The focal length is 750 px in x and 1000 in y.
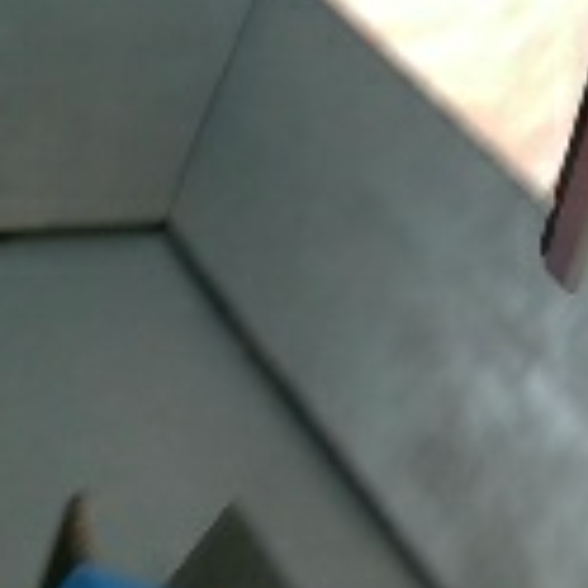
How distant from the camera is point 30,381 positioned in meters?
0.40

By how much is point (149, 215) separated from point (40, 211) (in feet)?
0.28

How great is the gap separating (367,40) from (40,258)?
11.26 inches

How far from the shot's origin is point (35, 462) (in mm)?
367

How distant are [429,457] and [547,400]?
0.262 ft

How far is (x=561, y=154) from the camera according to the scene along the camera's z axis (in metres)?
0.61

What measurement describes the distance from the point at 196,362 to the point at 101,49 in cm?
17.8

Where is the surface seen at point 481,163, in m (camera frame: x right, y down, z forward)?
(0.138, -0.072, 0.534)

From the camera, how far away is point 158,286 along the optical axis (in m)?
0.51

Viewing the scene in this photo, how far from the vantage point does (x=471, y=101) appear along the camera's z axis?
640 mm

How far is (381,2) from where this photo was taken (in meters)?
0.68

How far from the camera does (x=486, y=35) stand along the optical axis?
2.066 feet

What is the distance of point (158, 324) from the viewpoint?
485 millimetres

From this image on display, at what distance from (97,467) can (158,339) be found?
10.2 centimetres

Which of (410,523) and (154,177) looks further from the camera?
(154,177)

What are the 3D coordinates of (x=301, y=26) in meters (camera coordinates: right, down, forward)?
(0.006, -0.168, 0.610)

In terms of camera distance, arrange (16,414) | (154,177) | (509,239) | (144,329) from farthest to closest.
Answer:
(154,177) → (509,239) → (144,329) → (16,414)

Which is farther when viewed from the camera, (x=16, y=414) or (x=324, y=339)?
(x=324, y=339)

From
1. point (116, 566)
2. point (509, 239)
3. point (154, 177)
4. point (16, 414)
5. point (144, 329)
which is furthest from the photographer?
point (154, 177)

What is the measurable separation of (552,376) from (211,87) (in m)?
0.31

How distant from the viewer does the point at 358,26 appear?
604 millimetres

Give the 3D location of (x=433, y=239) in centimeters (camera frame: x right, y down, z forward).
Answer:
(9.8, -2.9, 51.6)

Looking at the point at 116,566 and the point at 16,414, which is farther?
the point at 16,414
